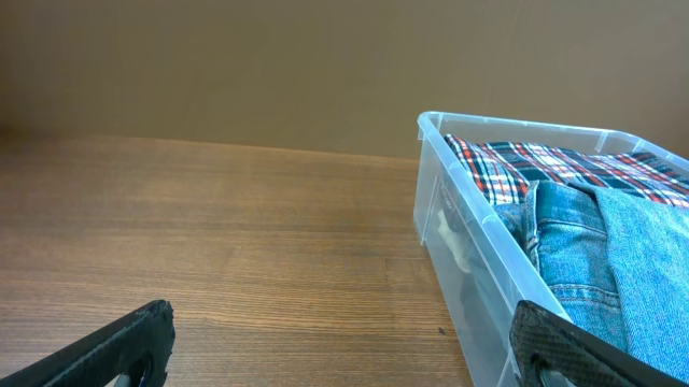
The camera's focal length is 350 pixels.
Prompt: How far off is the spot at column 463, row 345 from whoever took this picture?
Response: I'd say 29cm.

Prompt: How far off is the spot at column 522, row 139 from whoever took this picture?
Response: I'd say 42cm.

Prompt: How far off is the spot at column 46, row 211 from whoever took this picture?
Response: I'd say 40cm.

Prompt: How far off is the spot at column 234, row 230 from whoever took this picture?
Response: I'd say 40cm.

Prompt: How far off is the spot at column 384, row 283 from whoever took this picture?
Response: I'd say 35cm.

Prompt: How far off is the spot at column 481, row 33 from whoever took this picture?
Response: I'd say 52cm.

